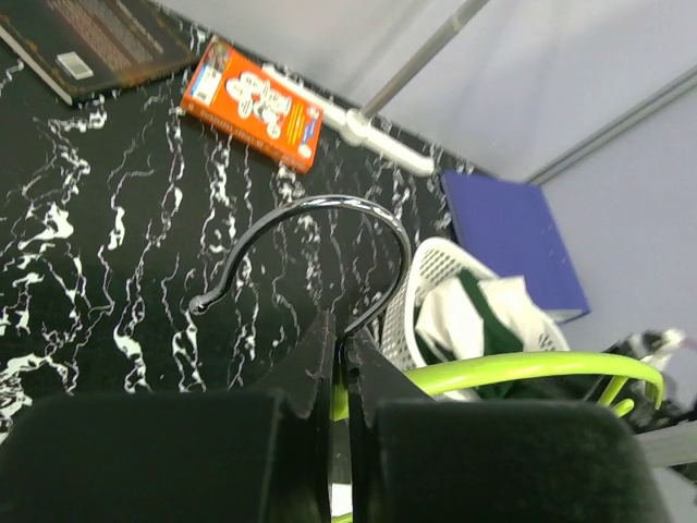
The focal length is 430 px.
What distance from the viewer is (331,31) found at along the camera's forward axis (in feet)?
2.284

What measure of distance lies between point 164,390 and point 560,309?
728mm

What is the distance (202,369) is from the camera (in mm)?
437

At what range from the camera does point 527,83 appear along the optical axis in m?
0.825

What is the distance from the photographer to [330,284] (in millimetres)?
589

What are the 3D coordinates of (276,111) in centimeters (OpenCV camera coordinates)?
(-11.2, -23.3, 64.1)

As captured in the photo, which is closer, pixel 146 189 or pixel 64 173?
pixel 64 173

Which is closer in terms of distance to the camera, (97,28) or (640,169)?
(97,28)

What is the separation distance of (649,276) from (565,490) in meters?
1.002

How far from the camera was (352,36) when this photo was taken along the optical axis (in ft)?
2.319

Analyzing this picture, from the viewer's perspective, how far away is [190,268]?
1.567ft

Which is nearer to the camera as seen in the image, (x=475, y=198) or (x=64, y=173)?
(x=64, y=173)

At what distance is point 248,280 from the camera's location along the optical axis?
51.5 centimetres

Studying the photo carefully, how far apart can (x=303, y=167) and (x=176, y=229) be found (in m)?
0.226

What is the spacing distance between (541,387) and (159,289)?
1.455 feet

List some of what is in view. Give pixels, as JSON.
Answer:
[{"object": "hanger", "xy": [501, 371]}]

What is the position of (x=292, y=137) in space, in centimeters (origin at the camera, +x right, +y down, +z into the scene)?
(-8.7, -19.2, 63.9)

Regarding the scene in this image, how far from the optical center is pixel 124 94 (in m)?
0.528
